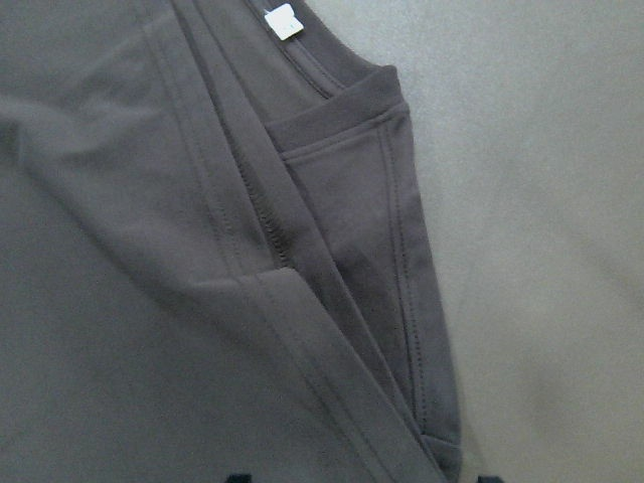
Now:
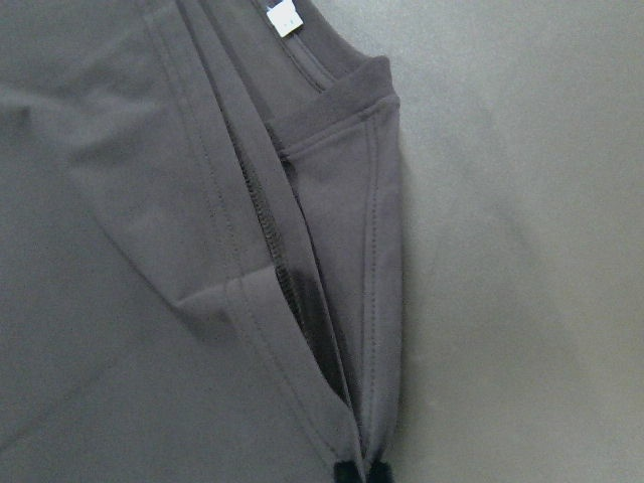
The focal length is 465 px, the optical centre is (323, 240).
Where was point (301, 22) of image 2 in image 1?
[301, 27]
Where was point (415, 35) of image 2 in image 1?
[424, 35]
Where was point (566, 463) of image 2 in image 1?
out of view
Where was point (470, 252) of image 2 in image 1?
[490, 264]
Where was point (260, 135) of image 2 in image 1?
[258, 140]
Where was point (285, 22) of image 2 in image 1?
[284, 26]
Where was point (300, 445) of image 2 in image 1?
out of view
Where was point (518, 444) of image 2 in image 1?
out of view
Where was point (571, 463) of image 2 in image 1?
out of view
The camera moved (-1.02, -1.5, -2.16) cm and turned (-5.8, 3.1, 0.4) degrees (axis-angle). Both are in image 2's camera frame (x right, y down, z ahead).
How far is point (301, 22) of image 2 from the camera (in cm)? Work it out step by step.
Same point in image 1: (301, 27)
Lens distortion: small
Without the rotation = (301, 27) rotated by (5.8, -3.1, -0.4) degrees = (272, -34)
Parallax in y = -34 - 22 = -56 px
Pixels from centre = -34 - 240 = -274 px
Depth = (focal length * move down - pixels from centre * move ahead) / parallax = (465 * (-1.5) - (-274) * (-2.16)) / (-56) = (-697.5 - 591.84) / (-56) = -1289.34 / (-56) = 23.0 cm
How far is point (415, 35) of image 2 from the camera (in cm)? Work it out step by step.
Same point in image 1: (424, 35)
Lens distortion: small
Without the rotation = (424, 35) rotated by (5.8, -3.1, -0.4) degrees = (401, -22)
Parallax in y = -22 - 35 = -57 px
Pixels from centre = -22 - 240 = -262 px
Depth = (focal length * move down - pixels from centre * move ahead) / parallax = (465 * (-1.5) - (-262) * (-2.16)) / (-57) = (-697.5 - 565.92) / (-57) = -1263.42 / (-57) = 22.2 cm
